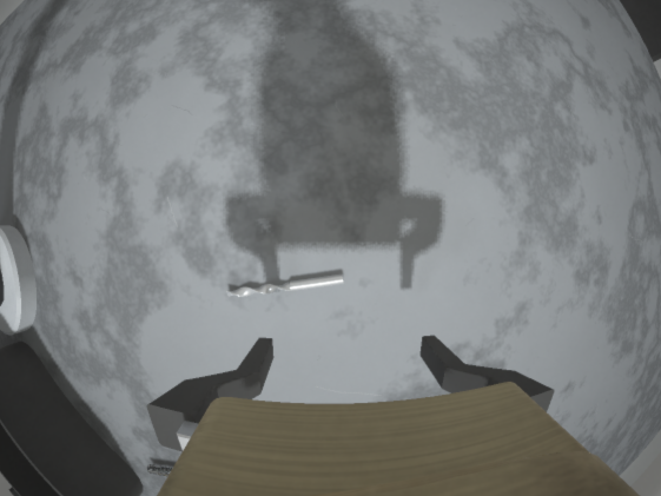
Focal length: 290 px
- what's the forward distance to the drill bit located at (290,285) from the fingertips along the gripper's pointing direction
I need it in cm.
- 3.0 centimetres
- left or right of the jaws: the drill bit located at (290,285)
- left
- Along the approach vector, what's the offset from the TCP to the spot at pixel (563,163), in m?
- 0.042 metres
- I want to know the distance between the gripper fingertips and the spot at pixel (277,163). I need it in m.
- 0.094 metres
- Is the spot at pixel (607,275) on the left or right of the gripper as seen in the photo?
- right
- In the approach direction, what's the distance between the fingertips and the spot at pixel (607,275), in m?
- 0.038 metres
